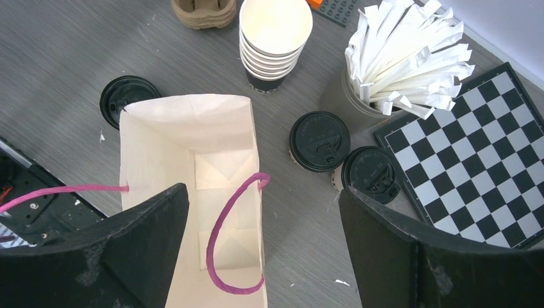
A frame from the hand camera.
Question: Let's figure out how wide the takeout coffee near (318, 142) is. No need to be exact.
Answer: Looks like 88 millimetres.

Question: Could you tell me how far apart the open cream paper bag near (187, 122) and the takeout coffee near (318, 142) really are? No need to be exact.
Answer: Around 195 millimetres.

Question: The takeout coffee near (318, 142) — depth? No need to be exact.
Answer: Around 399 millimetres.

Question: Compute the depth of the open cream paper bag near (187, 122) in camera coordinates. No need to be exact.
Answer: Close to 281 millimetres.

